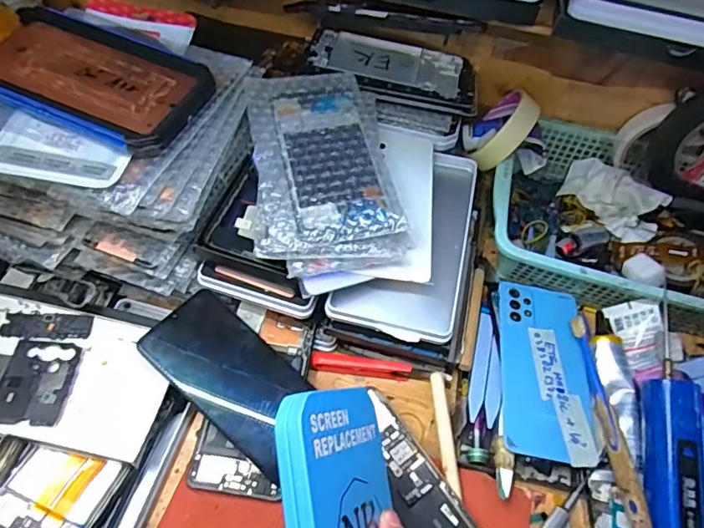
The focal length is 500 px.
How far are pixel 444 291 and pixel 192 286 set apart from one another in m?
0.208

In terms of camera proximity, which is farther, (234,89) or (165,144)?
(234,89)

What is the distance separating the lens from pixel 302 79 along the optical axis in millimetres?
430

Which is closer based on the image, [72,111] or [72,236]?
[72,111]

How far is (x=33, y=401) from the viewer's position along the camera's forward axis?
365 mm

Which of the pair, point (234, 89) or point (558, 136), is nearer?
point (234, 89)

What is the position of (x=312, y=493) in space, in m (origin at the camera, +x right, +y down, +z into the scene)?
(-0.018, 0.105, 0.228)

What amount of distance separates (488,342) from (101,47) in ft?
1.303

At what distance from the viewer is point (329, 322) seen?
408 millimetres

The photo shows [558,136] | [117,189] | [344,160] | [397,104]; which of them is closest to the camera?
[117,189]

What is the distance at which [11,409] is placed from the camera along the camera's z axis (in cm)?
36.1

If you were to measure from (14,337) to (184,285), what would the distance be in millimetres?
137

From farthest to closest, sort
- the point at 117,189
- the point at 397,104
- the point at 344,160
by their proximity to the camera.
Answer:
the point at 397,104
the point at 344,160
the point at 117,189

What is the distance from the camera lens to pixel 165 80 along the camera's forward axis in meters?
0.376

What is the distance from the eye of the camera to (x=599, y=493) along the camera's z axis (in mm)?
389

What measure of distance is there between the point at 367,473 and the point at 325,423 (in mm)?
54

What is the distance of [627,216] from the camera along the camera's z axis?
487mm

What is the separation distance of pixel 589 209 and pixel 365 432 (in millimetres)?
355

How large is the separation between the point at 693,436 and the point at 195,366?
36.8 cm

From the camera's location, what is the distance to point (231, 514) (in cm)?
36.1

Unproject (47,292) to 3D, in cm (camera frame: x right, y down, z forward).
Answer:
(-25.4, 2.4, 41.7)

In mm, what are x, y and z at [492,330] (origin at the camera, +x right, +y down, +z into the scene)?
(124, 59, 441)

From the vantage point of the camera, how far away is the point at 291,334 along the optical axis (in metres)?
0.424
